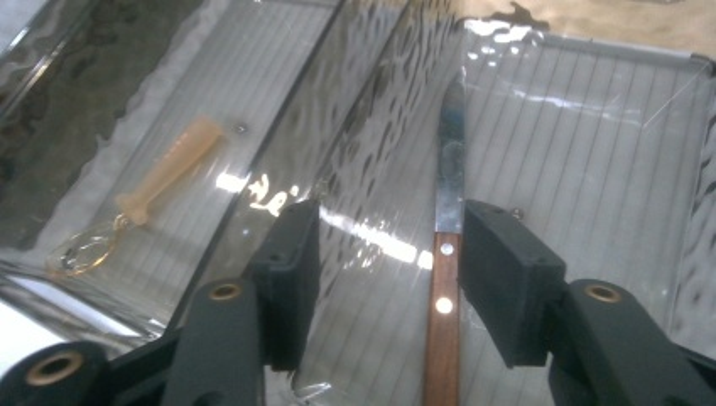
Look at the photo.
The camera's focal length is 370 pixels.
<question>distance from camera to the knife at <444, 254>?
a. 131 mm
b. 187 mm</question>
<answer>b. 187 mm</answer>
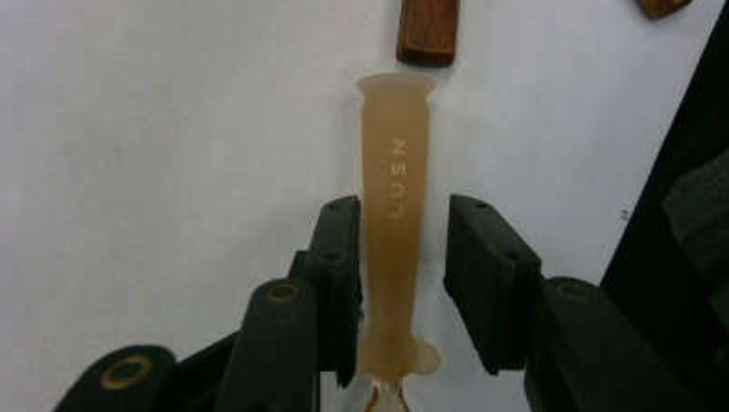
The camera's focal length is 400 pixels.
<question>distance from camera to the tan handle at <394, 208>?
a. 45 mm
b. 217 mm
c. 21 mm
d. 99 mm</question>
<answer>d. 99 mm</answer>
